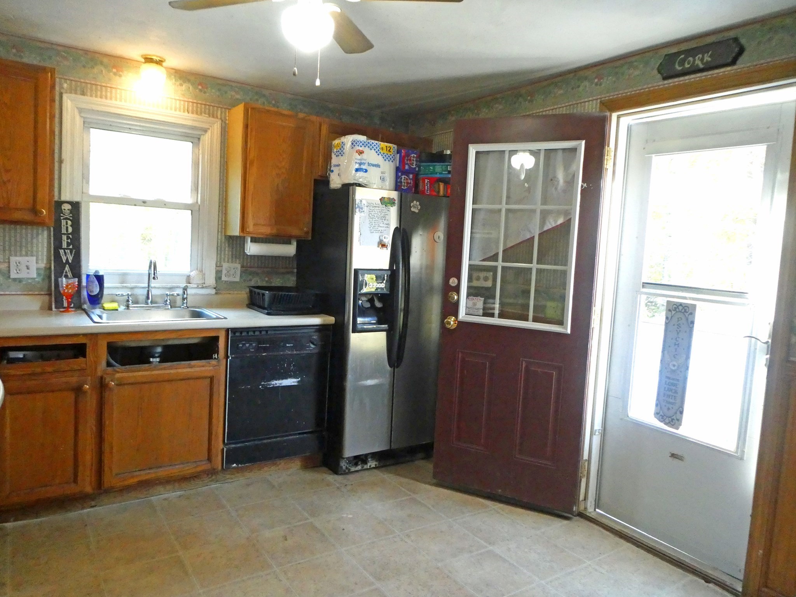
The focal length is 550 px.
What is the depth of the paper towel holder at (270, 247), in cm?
349.5
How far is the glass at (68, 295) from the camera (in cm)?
289.4
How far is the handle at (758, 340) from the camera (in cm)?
227.5
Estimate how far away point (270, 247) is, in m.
3.45
